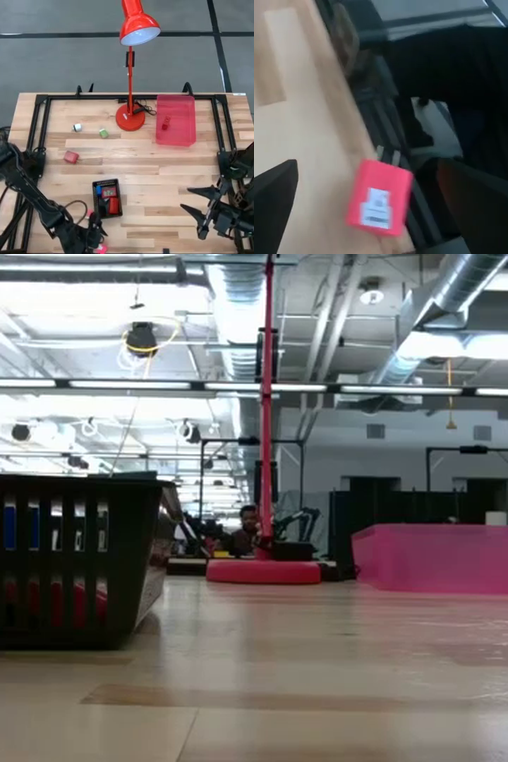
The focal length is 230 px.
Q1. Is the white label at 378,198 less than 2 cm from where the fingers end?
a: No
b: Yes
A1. a

